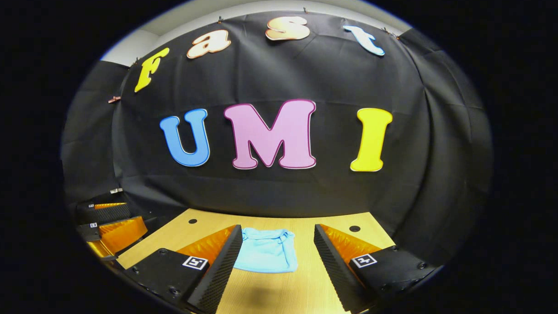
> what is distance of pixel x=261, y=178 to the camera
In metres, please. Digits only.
0.616
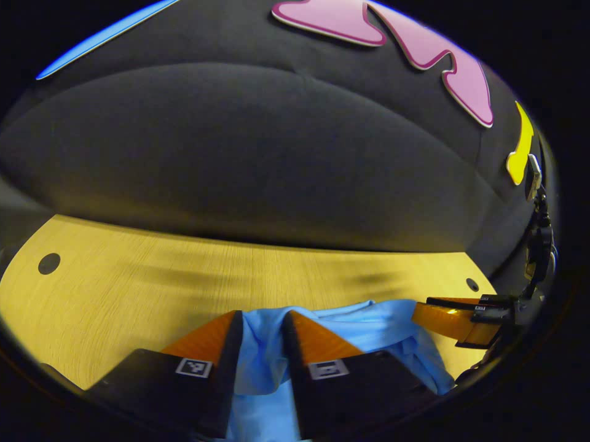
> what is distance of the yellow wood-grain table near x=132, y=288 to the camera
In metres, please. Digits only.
0.145
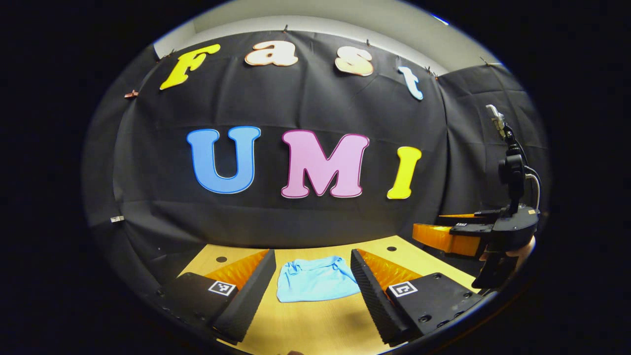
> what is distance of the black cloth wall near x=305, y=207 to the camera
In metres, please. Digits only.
0.639
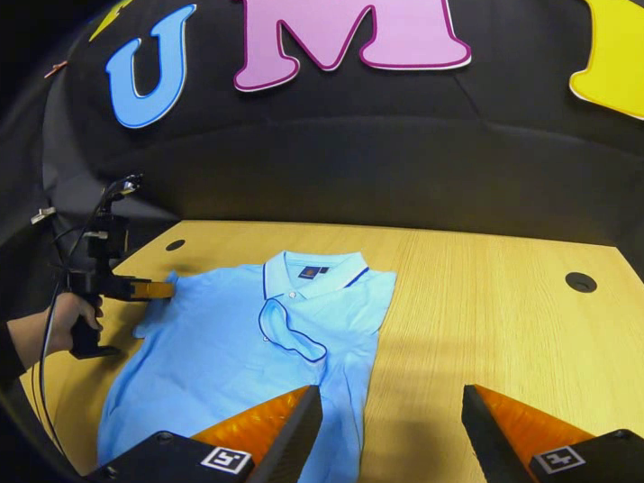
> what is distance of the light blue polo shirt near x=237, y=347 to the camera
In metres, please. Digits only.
0.315
